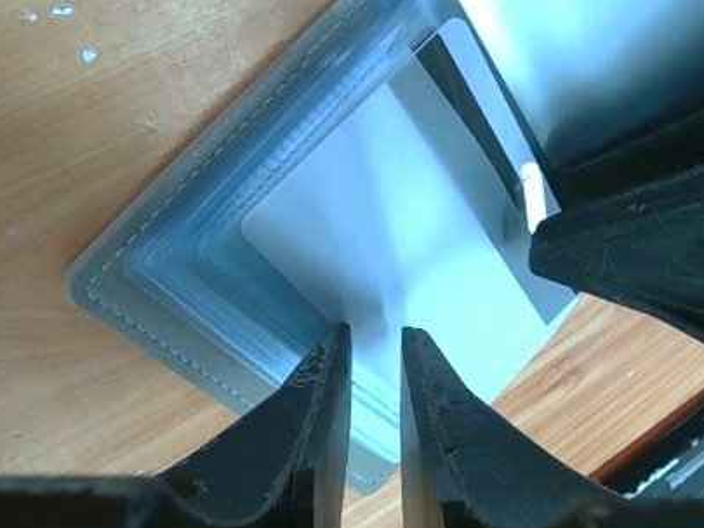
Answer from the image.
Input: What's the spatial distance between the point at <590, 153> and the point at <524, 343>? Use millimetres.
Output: About 48 mm.
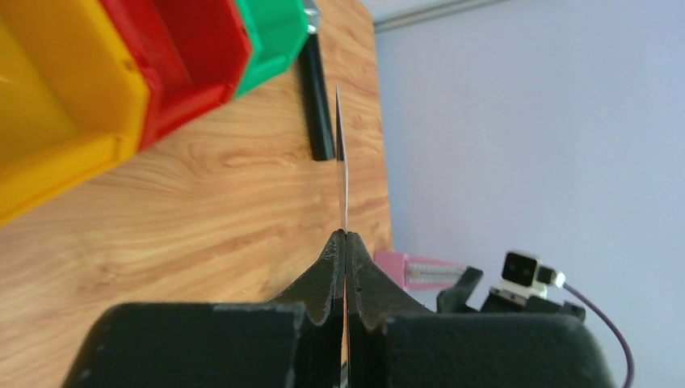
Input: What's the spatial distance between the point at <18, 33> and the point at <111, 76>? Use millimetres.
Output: About 69 mm.
